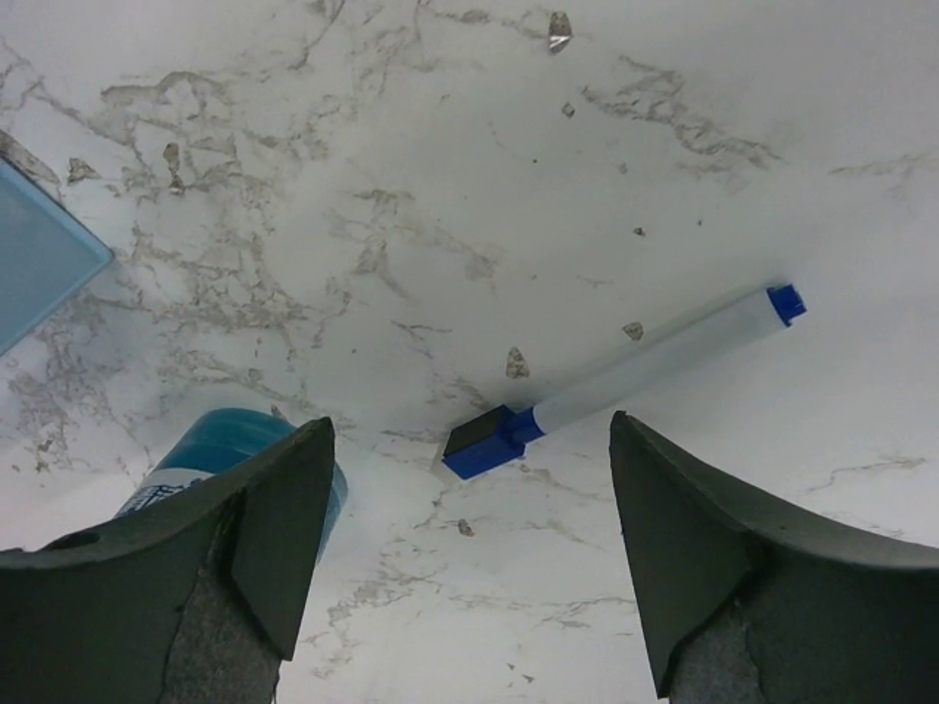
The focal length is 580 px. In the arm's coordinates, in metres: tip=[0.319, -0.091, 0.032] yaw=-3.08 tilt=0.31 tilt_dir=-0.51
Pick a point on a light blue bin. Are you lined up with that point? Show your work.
Light blue bin: pixel (50, 255)
Where the gripper would land: (490, 374)
Gap right in the image ≈ -0.118 m
Gap up in the image ≈ 0.031 m
Image right, in the arm's axes = (cos(yaw), sin(yaw)) = (cos(-3.08), sin(-3.08)) = (-0.998, -0.062)
Image up, in the arm's axes = (-sin(yaw), cos(yaw)) = (0.062, -0.998)
Move = gap right × image right + gap up × image up = -0.118 × (-0.998, -0.062) + 0.031 × (0.062, -0.998) = (0.120, -0.024) m
Goal = tip + move = (0.319, -0.091) + (0.120, -0.024) = (0.439, -0.115) m
Length of the move = √(0.120² + (-0.024)²) = 0.122 m
Lined up (within 0.02 m)? 0.122 ≥ 0.02, so no
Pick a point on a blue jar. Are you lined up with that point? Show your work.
Blue jar: pixel (226, 436)
Where the gripper would land: (490, 374)
Gap right in the image ≈ -0.086 m
Gap up in the image ≈ -0.034 m
Image right, in the arm's axes = (cos(yaw), sin(yaw)) = (cos(-3.08), sin(-3.08)) = (-0.998, -0.062)
Image up, in the arm's axes = (-sin(yaw), cos(yaw)) = (0.062, -0.998)
Move = gap right × image right + gap up × image up = -0.086 × (-0.998, -0.062) + (-0.034) × (0.062, -0.998) = (0.084, 0.039) m
Goal = tip + move = (0.319, -0.091) + (0.084, 0.039) = (0.403, -0.052) m
Length of the move = √(0.084² + 0.039²) = 0.093 m
Lined up (within 0.02 m)? 0.093 ≥ 0.02, so no
